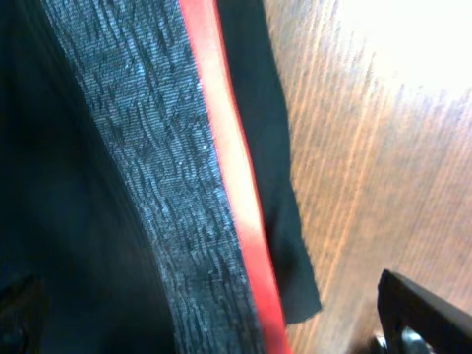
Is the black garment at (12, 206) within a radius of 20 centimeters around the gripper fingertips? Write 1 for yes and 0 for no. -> 1
